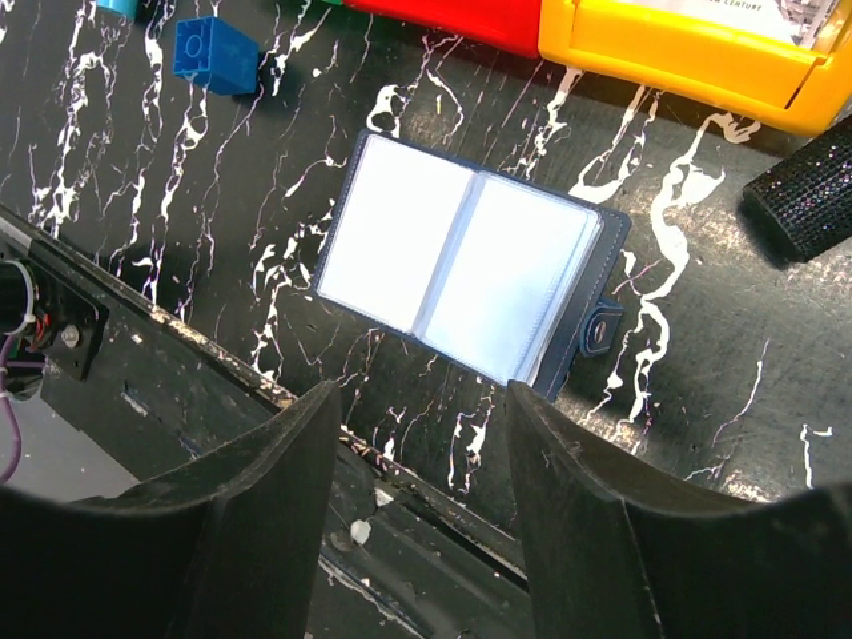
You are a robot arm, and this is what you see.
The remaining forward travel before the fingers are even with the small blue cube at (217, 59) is 244 mm.
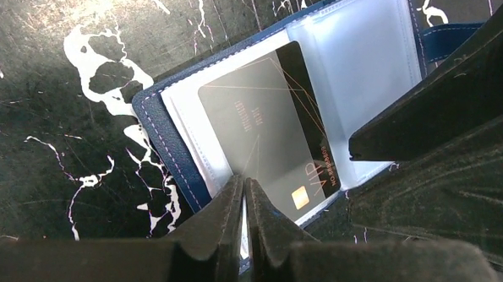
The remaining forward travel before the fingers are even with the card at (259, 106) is 27 mm.
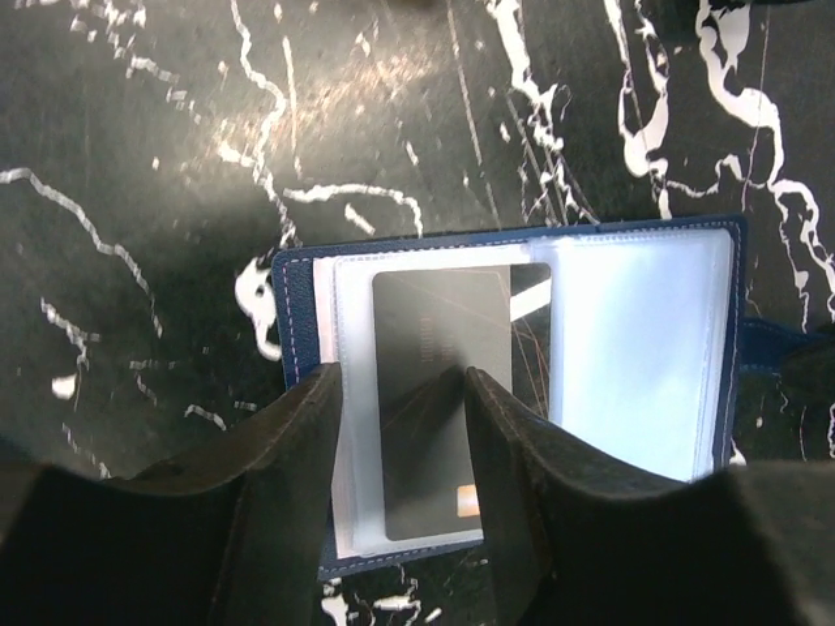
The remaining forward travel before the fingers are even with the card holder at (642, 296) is 34 mm.
